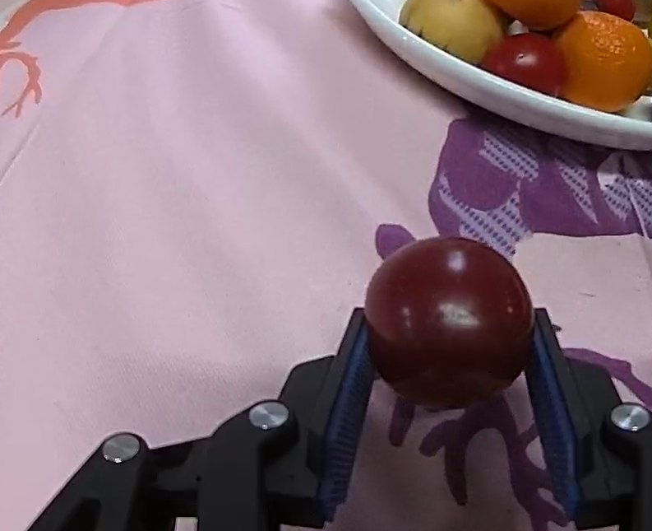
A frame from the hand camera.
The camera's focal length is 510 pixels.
The spot at (280, 417) sits 85 mm from the camera.
From the viewpoint of this photo, the spot at (326, 438) is 83 mm away.
Looking through the camera, the spot at (353, 323) is about 114 mm away.
The spot at (326, 438) lies at a distance from the spot at (280, 417) of about 9 mm.
